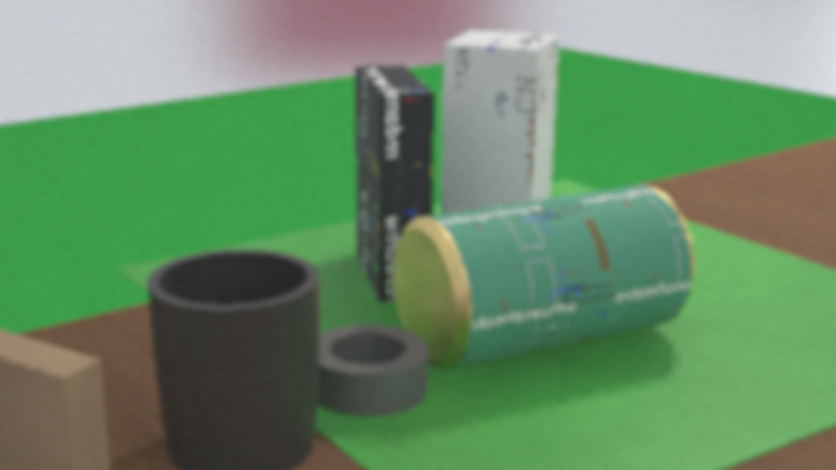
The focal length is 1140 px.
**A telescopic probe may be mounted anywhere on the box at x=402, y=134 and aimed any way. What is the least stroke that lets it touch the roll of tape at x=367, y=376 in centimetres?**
7.2

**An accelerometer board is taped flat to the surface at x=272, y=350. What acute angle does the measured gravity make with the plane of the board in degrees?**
1

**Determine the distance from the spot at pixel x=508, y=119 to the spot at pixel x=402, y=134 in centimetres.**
5.7

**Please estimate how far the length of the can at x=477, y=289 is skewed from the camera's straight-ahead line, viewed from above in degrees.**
63

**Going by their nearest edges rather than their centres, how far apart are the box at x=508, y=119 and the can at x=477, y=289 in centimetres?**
2.4

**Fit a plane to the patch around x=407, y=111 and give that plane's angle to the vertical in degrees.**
1

